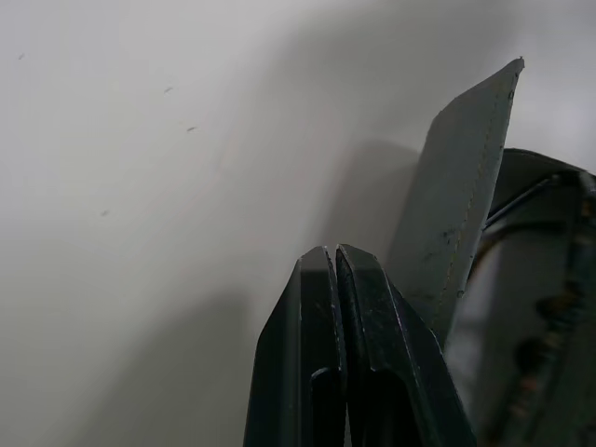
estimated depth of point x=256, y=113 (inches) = 6.4
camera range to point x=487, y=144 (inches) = 3.6
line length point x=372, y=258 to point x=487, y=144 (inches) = 1.7
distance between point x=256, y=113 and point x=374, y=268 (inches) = 4.3
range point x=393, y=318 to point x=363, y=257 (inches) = 0.8
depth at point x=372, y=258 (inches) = 3.3
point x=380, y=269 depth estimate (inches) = 3.1
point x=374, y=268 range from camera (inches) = 3.1
